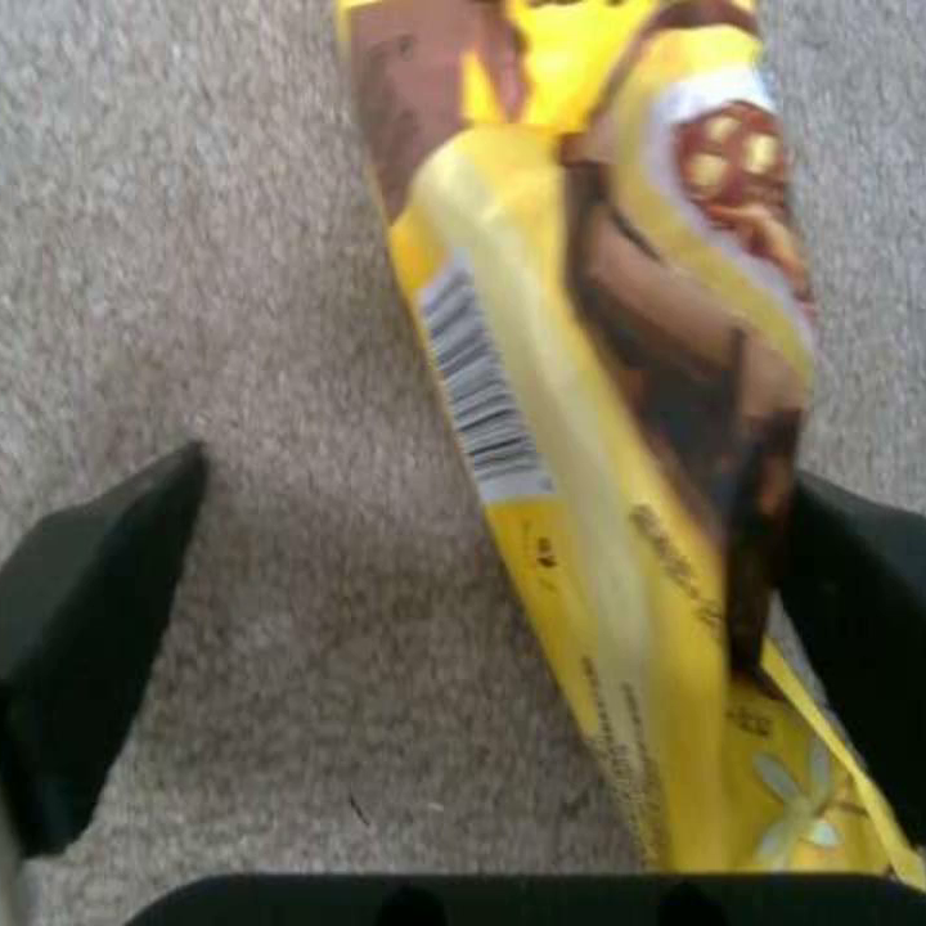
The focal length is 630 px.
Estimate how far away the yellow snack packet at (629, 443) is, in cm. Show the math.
Physical size ≈ 5.4 cm
Endpoints: (474, 477), (806, 405)
Apparent size = √((806 - 474)² + (477 - 405)²) = 340 px
Distance = focal length · physical size / apparent size = 630 · 5.4 / 340 = 10.0 cm
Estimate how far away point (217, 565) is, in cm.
12.0
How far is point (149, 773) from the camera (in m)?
0.115
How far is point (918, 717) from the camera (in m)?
0.081
